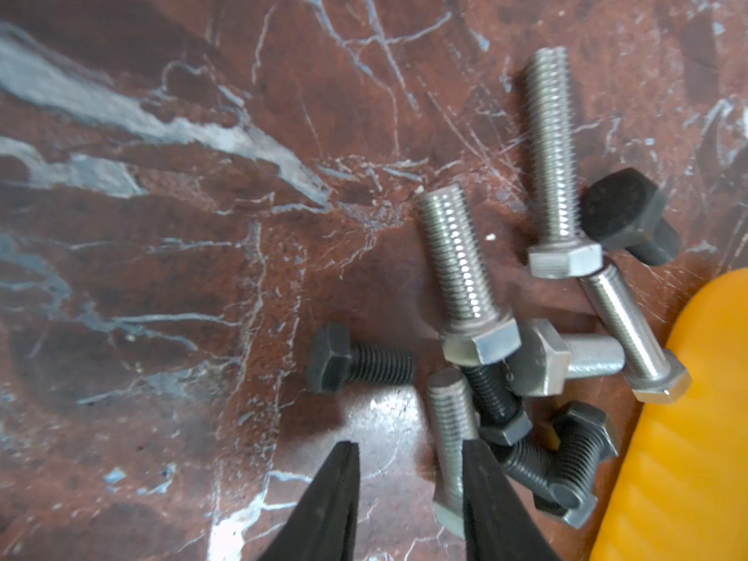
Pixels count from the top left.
| the silver bolt located at (482, 337) horizontal offset from tool tip | right: 21 millimeters |
| the black bolt located at (622, 203) vert. offset from the gripper's centerline, wrist cam | up: 62 millimeters |
| vertical aim offset for the silver bolt located at (482, 337), gripper frame | up: 33 millimeters |
| lens-to-silver bolt located at (482, 337) distance | 91 millimeters |
| the black bolt located at (622, 203) sideways correction | right: 71 millimeters |
